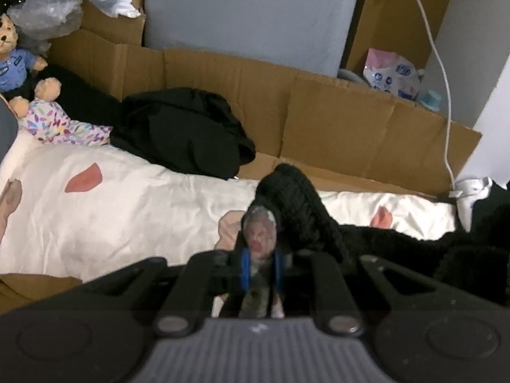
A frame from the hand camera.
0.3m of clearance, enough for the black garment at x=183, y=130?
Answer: Yes.
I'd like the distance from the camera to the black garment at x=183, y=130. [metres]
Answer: 0.557m.
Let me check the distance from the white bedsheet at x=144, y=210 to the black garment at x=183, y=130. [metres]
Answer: 0.174m.
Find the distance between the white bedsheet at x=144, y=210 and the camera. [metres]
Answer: 0.498m.
